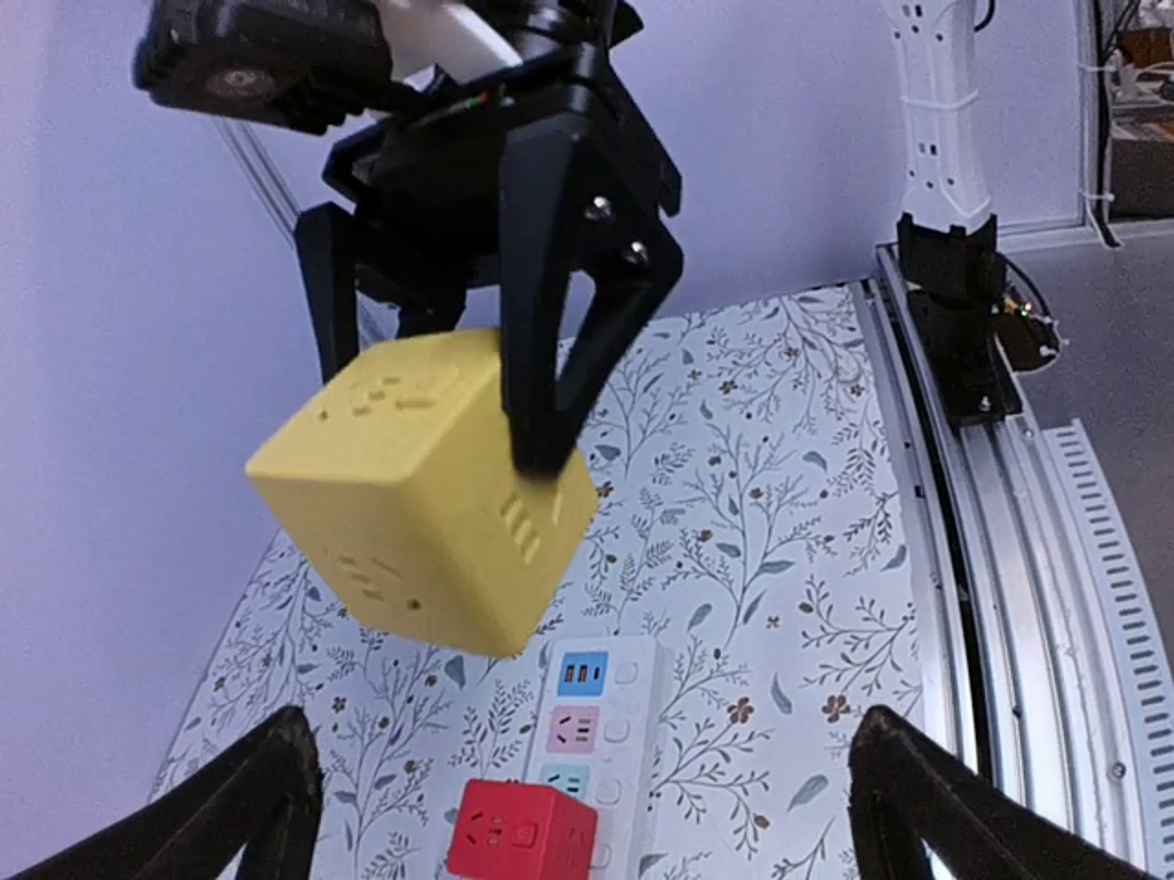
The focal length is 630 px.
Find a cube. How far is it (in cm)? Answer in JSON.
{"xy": [393, 484], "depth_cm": 11.7}
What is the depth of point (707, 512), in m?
0.51
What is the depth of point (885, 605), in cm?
38.6
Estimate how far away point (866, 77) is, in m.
0.55
